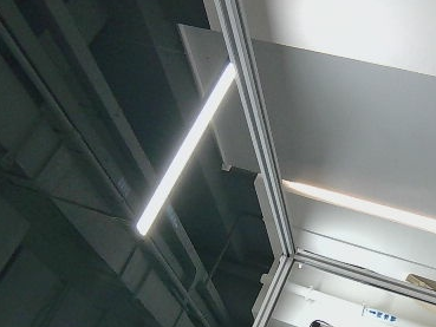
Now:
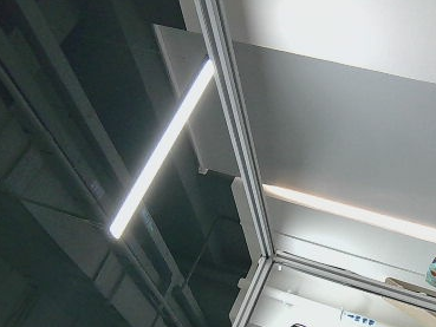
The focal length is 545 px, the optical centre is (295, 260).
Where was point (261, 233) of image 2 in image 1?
[282, 230]
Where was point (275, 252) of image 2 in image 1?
[296, 250]
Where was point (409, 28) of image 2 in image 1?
[431, 26]
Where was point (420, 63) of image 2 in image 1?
out of view
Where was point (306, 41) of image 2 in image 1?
[328, 40]
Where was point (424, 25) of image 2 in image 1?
out of view
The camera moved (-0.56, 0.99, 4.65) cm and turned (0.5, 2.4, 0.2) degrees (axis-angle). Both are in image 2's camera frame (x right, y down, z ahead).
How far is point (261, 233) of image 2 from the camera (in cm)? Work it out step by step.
Match in image 1: (282, 230)
Lens distortion: small
Without the rotation = (282, 230) rotated by (-0.5, -2.4, -0.2) degrees = (259, 235)
Shift in x = 259 − 261 = -2 px, too small to triangulate
Depth by eye ≈ 136.2 cm
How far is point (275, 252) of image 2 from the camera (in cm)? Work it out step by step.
Match in image 1: (296, 250)
Lens distortion: small
Without the rotation = (296, 250) rotated by (-0.5, -2.4, -0.2) degrees = (273, 255)
Shift in y = 255 − 252 = 3 px, too small to triangulate
Depth by eye ≈ 148.0 cm
